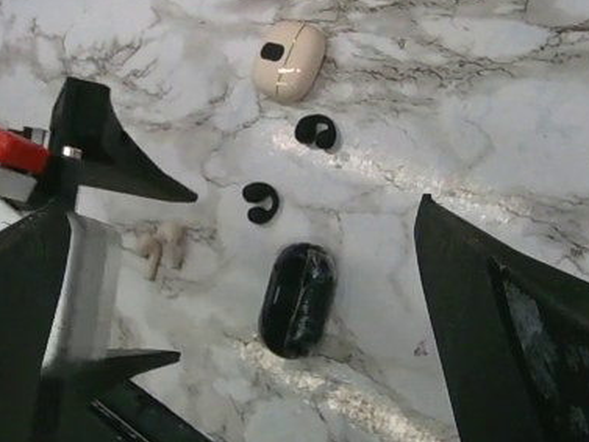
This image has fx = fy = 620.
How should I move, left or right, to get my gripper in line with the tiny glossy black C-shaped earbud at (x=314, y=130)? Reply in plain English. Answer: Hmm, right.
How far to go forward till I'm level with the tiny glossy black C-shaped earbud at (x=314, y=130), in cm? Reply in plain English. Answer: Looks like 17.7 centimeters.
